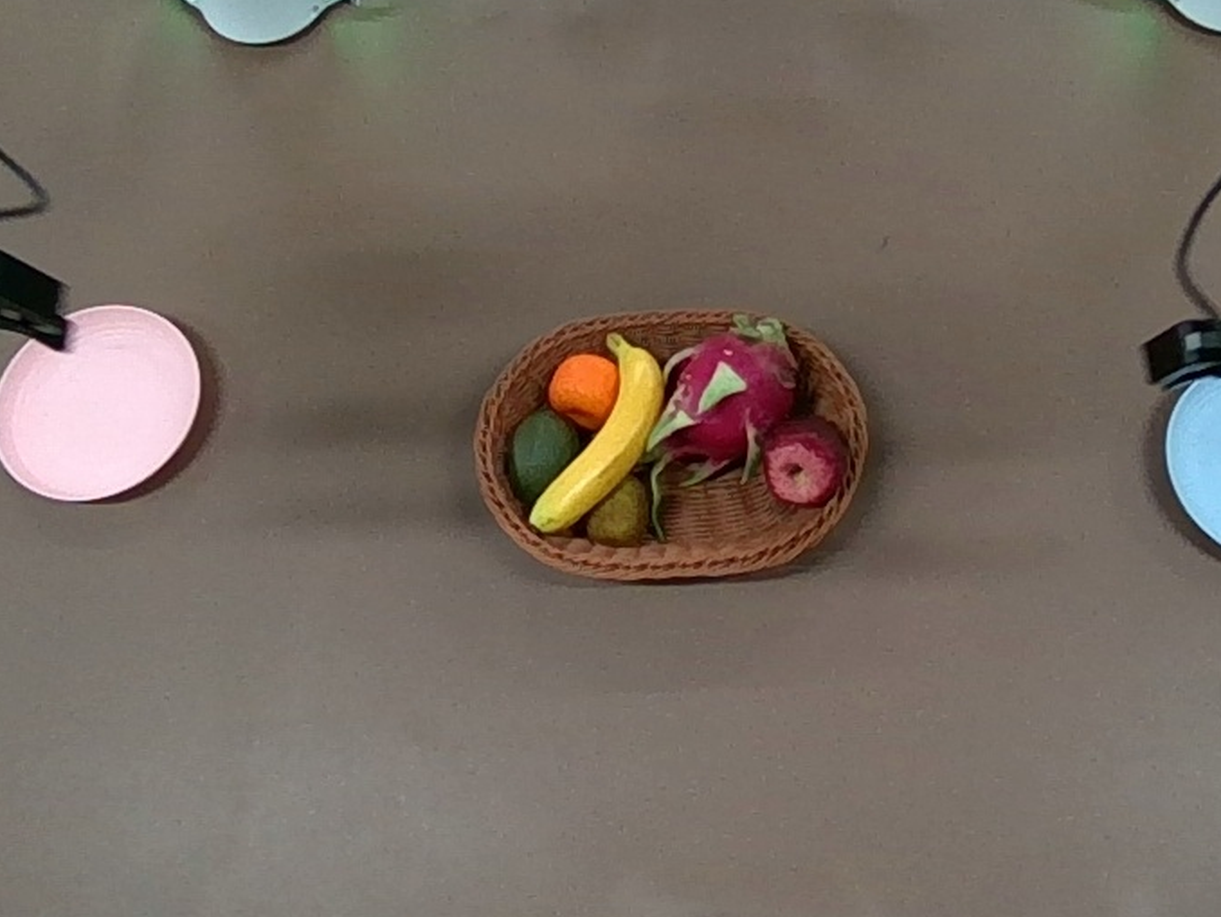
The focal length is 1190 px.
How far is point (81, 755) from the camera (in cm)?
103.6
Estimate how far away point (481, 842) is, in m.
1.005
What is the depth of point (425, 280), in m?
1.195
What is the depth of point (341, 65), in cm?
128.1
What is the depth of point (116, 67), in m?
1.278
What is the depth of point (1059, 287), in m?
1.177
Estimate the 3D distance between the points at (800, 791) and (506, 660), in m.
0.282
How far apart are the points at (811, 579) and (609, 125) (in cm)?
52.4
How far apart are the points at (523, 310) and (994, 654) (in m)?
0.558
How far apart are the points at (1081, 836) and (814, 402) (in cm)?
43.6
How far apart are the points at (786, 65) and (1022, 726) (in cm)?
70.7
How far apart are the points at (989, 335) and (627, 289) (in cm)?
35.9
